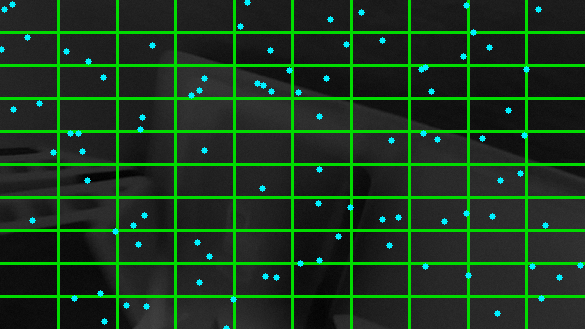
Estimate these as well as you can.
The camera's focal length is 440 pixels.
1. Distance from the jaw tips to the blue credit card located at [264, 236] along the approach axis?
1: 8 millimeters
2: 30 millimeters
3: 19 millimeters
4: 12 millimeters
2: 30 millimeters
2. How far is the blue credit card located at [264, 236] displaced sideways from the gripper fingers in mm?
Left 9 millimeters
